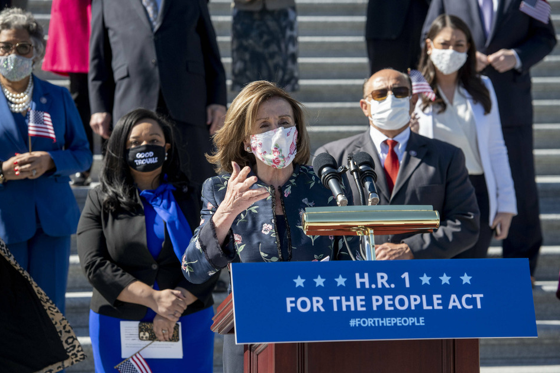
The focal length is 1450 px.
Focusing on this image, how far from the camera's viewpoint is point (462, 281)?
3.79 metres

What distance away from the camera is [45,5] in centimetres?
1537

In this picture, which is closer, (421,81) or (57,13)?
(421,81)

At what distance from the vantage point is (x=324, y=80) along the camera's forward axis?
48.2ft

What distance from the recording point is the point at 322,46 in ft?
51.0

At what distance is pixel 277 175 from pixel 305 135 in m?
0.26

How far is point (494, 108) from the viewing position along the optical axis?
9289 millimetres

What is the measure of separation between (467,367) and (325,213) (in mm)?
579

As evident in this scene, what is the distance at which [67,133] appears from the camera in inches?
356

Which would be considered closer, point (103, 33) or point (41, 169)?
point (41, 169)

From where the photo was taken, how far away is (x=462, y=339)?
157 inches

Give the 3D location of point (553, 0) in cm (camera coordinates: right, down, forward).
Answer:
(323, -220, 1717)

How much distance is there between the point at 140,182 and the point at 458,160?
1.73 meters

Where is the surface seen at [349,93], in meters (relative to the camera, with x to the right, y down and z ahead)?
(0.70, -0.94, 14.63)

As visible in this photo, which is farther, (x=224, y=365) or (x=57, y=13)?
(x=57, y=13)

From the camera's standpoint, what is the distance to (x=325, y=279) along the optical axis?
3721mm

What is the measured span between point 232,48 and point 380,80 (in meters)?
3.49

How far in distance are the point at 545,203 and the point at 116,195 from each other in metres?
5.78

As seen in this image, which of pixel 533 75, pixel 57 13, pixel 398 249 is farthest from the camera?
pixel 533 75

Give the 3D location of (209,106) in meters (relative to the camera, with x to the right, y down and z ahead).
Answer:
(-0.48, -0.55, 9.97)

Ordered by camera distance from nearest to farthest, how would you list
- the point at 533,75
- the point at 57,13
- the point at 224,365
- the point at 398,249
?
1. the point at 224,365
2. the point at 398,249
3. the point at 57,13
4. the point at 533,75

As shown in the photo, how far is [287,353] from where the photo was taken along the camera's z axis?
3.89 metres

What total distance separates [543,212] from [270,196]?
7320mm
